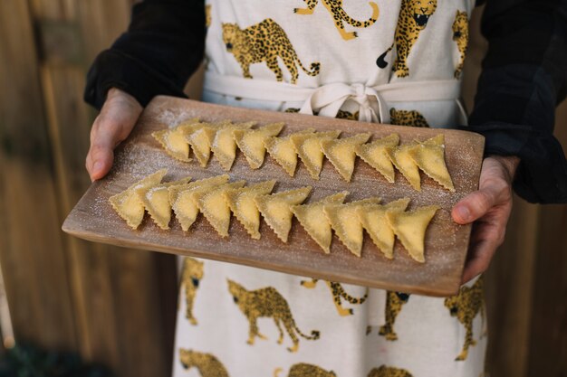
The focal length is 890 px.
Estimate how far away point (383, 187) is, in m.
1.05
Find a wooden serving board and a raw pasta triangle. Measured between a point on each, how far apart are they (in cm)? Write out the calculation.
Wooden serving board: pixel (298, 245), depth ≈ 99.9 cm
Raw pasta triangle: pixel (318, 219), depth ≈ 100.3 cm
Gap across the image ≈ 3.7 cm
Depth gap = 100.3 - 99.9 = 0.4 cm
Total distance = sqrt(gap across the image^2 + depth gap^2) = sqrt(3.7^2 + 0.4^2) = 3.7 cm
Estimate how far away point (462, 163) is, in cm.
104.7
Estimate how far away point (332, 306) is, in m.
1.09
